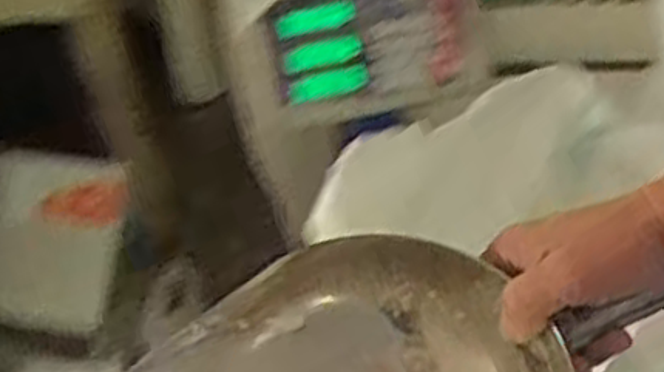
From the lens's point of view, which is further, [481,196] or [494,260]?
[481,196]

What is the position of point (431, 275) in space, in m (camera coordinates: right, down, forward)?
(0.052, 0.047, 0.508)

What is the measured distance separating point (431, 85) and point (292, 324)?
0.561 metres

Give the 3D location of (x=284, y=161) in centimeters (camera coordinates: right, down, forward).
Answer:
(-4.8, -2.5, 99.5)

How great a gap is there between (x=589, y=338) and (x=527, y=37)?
0.630 meters

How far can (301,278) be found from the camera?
50.3 centimetres

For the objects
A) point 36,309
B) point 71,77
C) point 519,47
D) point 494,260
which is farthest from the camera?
point 71,77

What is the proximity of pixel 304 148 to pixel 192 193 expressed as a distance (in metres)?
0.726

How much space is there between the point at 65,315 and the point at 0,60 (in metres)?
0.343

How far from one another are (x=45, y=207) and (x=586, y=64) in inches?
25.90

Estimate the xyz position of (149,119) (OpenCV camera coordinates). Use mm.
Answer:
(-296, -108, 1558)

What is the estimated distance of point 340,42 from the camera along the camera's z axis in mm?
999

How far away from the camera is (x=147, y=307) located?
116.8 centimetres

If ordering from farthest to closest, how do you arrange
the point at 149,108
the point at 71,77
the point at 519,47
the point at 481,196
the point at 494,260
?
the point at 149,108 → the point at 71,77 → the point at 519,47 → the point at 481,196 → the point at 494,260

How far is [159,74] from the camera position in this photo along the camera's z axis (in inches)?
58.96

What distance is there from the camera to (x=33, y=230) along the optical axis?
3.796ft

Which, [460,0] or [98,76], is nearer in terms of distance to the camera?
[460,0]

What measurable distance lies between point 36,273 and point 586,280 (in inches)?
33.50

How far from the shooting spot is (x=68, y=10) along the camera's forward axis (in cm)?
121.9

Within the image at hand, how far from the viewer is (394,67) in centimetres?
100.4

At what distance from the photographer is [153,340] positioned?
3.912 feet

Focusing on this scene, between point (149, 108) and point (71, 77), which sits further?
point (149, 108)

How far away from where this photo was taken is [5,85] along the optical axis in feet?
4.299
